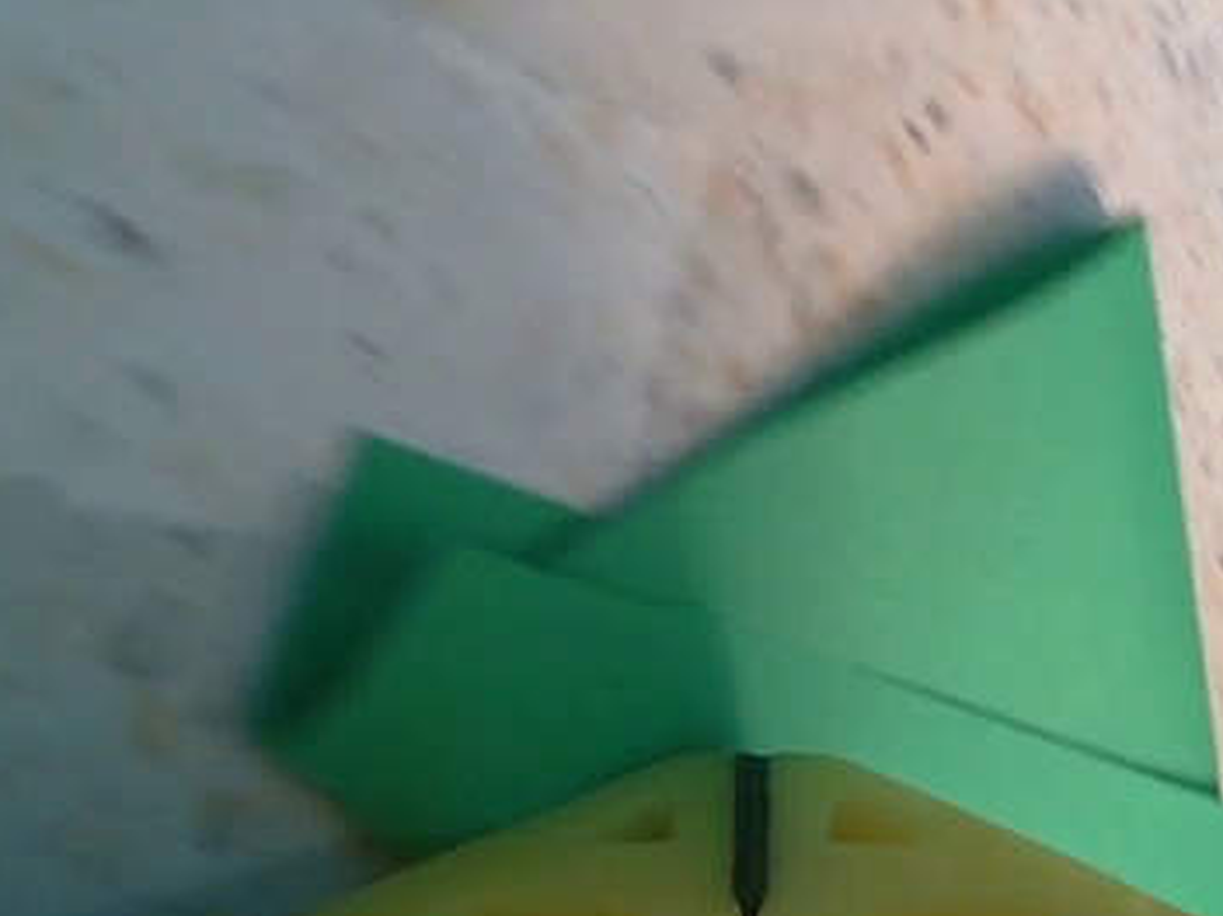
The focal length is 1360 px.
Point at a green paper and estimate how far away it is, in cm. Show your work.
Pixel: (956, 517)
Edges: (874, 668), (1010, 262)
Size in pixels = √((1010 − 874)² + (668 − 262)²) = 428 px
Physical size ≈ 3.4 cm
Depth = focal length × physical size ÷ size in pixels = 1360 × 3.4 ÷ 428 = 10.8 cm
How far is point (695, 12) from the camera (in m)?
0.087
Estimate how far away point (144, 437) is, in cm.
6.8
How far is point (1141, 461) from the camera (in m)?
0.121
